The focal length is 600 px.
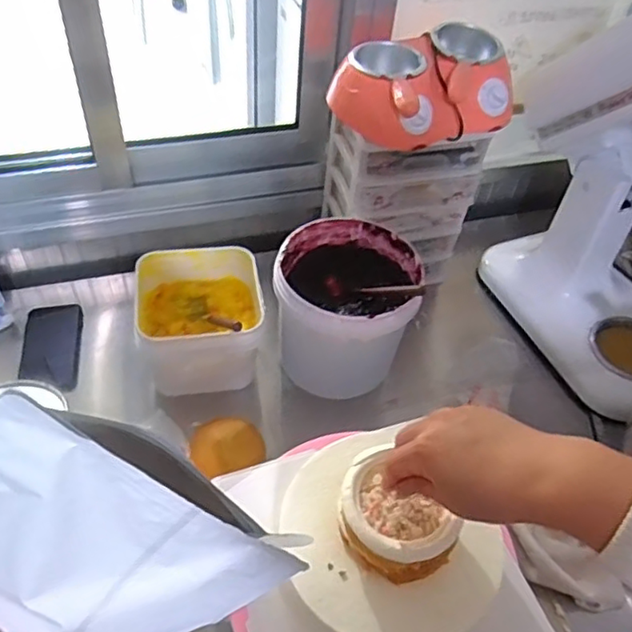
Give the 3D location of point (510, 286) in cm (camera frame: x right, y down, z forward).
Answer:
(32.0, -4.9, 99.5)

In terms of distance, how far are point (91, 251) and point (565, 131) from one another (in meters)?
0.76

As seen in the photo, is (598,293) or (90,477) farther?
(598,293)

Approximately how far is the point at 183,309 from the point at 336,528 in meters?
0.45

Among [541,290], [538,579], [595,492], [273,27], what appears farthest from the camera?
[273,27]

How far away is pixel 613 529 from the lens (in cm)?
34.7

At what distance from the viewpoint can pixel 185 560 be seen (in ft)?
1.08

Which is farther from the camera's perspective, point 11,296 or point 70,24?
point 11,296

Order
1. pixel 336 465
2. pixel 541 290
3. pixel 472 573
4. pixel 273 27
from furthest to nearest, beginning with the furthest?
pixel 273 27 > pixel 541 290 > pixel 336 465 > pixel 472 573

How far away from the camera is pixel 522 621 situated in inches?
22.10

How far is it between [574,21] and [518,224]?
375 mm

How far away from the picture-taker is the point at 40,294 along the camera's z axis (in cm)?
101.9

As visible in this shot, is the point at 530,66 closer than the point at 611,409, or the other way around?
the point at 611,409

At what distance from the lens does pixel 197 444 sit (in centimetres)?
77.8

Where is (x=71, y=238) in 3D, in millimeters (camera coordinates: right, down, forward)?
(-401, -128, 990)

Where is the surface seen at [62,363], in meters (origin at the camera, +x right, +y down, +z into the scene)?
(-0.360, 0.068, 0.857)

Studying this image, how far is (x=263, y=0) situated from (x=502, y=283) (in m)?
1.47

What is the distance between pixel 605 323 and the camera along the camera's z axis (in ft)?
3.05

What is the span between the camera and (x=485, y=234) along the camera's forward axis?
116.0 cm

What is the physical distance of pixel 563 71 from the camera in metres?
0.97

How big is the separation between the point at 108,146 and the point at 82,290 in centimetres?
28.3

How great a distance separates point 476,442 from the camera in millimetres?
390

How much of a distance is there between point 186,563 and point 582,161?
0.80m
